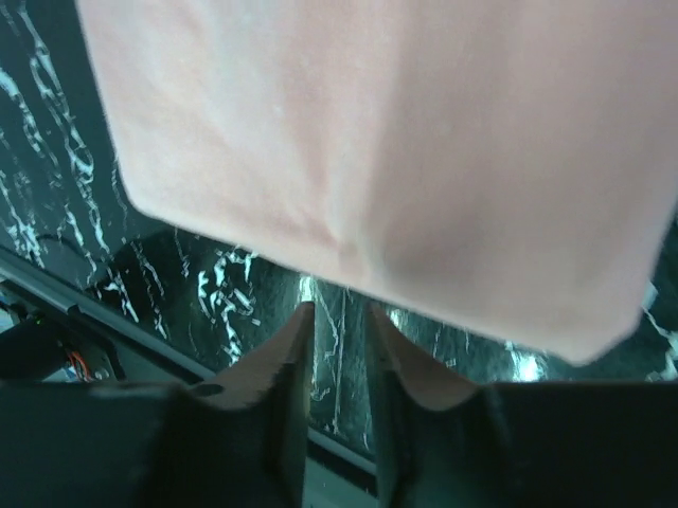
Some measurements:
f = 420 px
| viewer distance to point column 446, row 35 | 119 millimeters |
| depth gap point column 404, row 454 vs point column 134, row 464 | 34 millimeters |
| point column 604, row 238 depth estimate | 121 millimeters |
| point column 446, row 35 ↔ point column 647, row 187 distance | 71 millimeters |
| point column 470, row 69 depth estimate | 120 millimeters |
| depth reading for point column 647, row 187 | 113 millimeters |
